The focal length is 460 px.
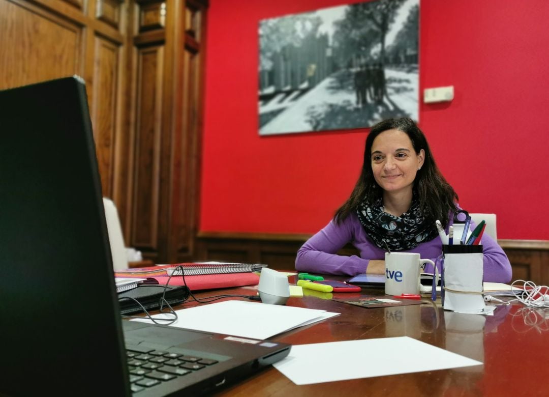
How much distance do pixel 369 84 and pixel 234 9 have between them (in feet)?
3.94

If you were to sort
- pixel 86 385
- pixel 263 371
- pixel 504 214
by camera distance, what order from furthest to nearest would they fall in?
pixel 504 214, pixel 263 371, pixel 86 385

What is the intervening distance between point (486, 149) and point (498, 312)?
1.99 metres

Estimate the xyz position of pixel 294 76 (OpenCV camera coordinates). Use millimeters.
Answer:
(138, -835, 3150)

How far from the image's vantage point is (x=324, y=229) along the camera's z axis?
1930mm

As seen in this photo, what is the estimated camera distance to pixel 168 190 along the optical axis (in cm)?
318

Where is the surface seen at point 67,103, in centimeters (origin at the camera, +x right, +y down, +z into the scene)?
(-15, -7, 34)

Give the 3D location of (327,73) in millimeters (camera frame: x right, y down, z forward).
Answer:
(348, -825, 3037)

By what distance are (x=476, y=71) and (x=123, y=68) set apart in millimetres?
2325

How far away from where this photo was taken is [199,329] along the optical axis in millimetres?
686

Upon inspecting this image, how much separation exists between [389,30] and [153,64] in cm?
163

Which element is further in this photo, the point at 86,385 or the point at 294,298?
the point at 294,298

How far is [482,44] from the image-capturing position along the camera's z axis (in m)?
2.70

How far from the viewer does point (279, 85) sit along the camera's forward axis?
319 cm

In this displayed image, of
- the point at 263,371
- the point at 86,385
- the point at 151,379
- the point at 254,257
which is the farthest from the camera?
the point at 254,257

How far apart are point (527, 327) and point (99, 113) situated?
2.87 metres

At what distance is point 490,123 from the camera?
8.70ft

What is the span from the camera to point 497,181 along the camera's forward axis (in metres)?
2.62

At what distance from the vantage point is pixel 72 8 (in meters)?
2.81

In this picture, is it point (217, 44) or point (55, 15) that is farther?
point (217, 44)

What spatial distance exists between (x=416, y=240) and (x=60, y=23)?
2.41 meters

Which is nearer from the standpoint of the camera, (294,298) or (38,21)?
(294,298)

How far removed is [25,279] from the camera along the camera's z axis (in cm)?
39
